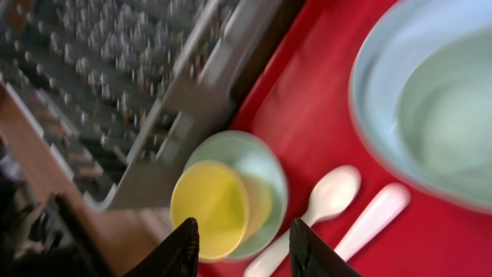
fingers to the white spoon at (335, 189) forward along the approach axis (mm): 118
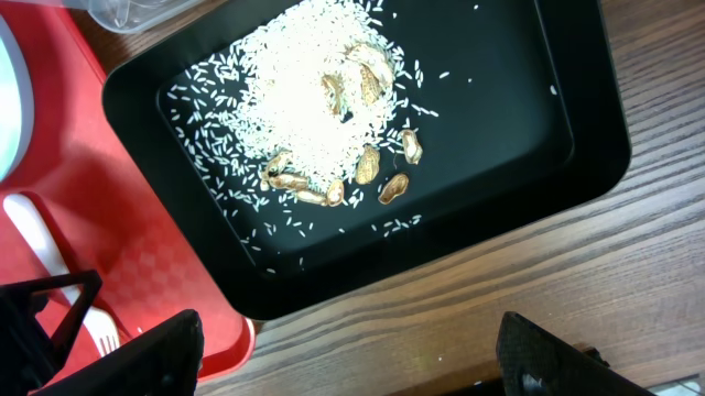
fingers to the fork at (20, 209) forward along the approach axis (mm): 165
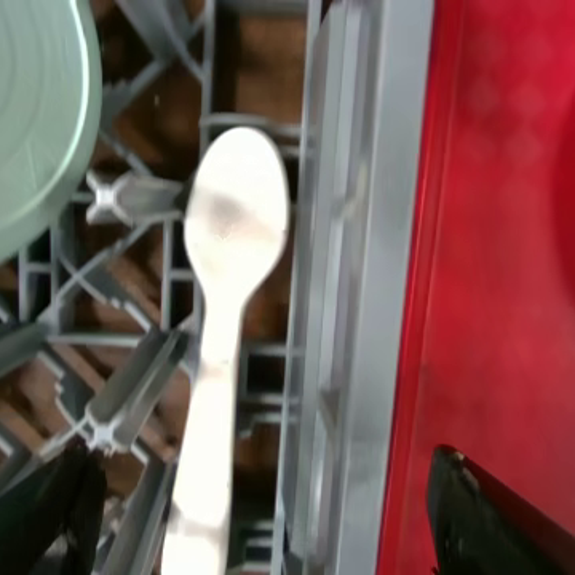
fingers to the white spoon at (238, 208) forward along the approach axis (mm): 86
